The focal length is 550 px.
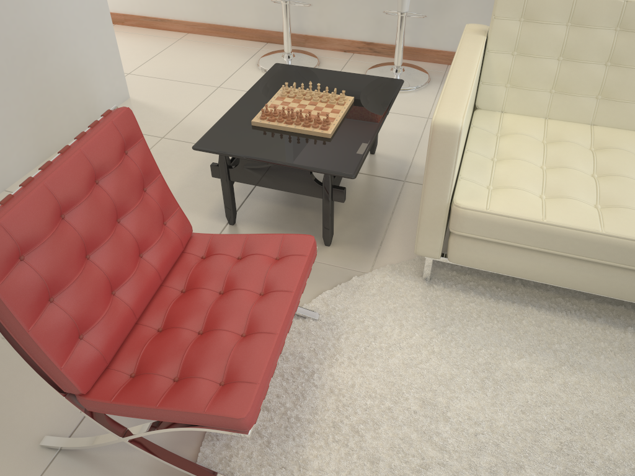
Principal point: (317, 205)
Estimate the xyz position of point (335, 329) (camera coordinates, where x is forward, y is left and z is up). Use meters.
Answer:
(2.01, -0.06, -0.45)

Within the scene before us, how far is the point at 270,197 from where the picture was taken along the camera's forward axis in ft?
8.76

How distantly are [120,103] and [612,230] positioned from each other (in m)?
2.87

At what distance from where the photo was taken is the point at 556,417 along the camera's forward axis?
67.9 inches

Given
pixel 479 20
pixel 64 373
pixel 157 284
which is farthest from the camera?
pixel 479 20

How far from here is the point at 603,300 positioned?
2110 mm

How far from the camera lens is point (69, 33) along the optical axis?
116 inches

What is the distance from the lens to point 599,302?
2.11 m

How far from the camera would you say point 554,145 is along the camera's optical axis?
2.19 meters

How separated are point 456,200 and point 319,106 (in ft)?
2.80

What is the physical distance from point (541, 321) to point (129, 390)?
1.45 metres

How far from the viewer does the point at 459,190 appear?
6.41 ft

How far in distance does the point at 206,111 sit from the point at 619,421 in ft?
8.70

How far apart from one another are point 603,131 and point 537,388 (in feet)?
3.66

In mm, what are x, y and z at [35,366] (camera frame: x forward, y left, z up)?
(1391, 716, -408)

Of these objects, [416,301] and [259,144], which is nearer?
[416,301]

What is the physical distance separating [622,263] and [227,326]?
129 centimetres

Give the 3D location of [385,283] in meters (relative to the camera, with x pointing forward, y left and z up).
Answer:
(2.19, -0.27, -0.31)

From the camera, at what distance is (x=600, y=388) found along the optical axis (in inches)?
70.9

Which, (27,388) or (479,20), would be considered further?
(479,20)

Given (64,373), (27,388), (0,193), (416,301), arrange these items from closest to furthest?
(64,373) → (27,388) → (416,301) → (0,193)

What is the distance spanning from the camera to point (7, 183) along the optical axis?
2.74m
